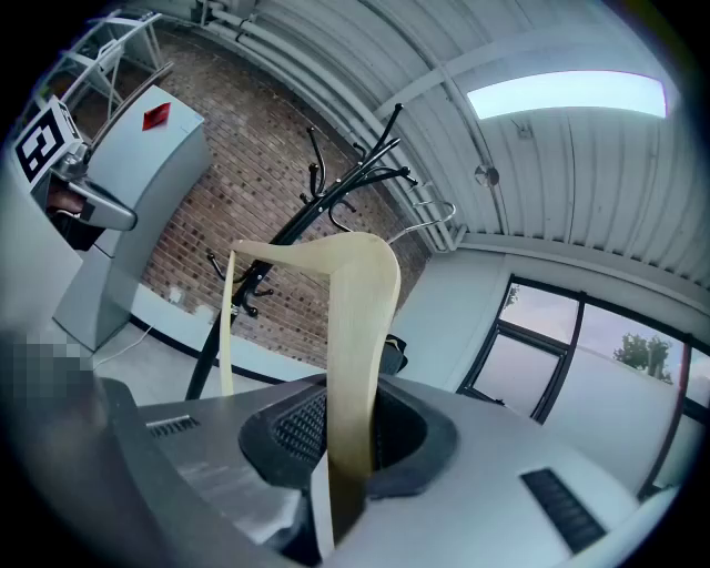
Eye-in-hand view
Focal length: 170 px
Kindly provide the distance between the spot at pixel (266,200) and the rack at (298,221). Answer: roughly 112 cm
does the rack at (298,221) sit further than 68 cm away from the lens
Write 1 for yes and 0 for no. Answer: 0
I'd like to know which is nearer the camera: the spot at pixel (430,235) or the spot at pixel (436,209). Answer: the spot at pixel (436,209)
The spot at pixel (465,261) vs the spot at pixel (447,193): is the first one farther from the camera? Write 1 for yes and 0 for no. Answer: 1
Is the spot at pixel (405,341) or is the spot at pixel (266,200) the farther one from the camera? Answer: the spot at pixel (405,341)
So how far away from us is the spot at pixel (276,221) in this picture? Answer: roughly 130 cm
